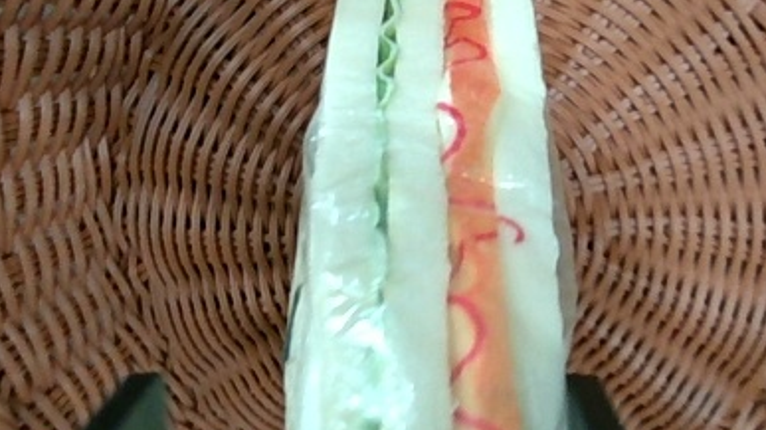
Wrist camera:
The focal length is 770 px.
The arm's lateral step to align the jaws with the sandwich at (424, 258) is 0.012 metres right.
